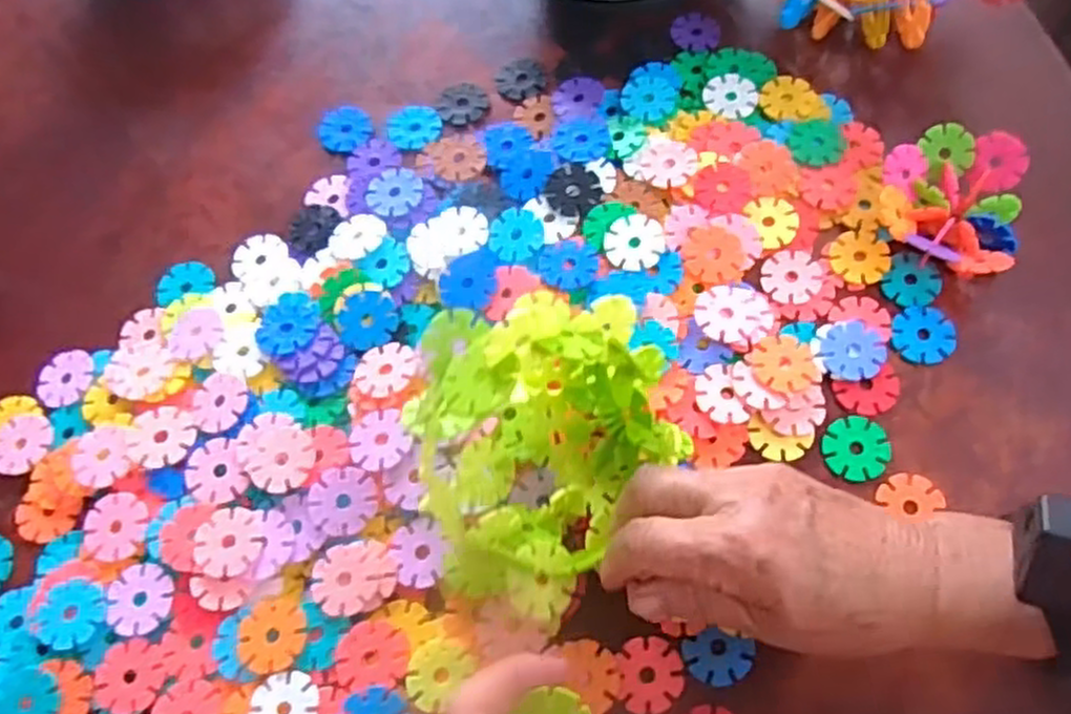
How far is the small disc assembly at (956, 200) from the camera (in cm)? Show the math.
Endpoints: (957, 124), (958, 275)
Real size ≈ 7.9 cm
Apparent size = √((958 - 957)² + (275 - 124)²) = 151 px
Focal length ≈ 810 px
Depth = focal length · real size / apparent size = 810 · 7.9 / 151 = 42.4 cm
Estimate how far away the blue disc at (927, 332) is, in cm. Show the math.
Endpoints: (890, 336), (956, 336)
Real size ≈ 3.4 cm
Apparent size = 956 - 890 = 66 px
Depth = focal length · real size / apparent size = 810 · 3.4 / 66 = 41.7 cm
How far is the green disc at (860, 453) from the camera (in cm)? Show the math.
Endpoints: (820, 448), (891, 448)
Real size ≈ 3.5 cm
Apparent size = 891 - 820 = 71 px
Depth = focal length · real size / apparent size = 810 · 3.5 / 71 = 39.9 cm
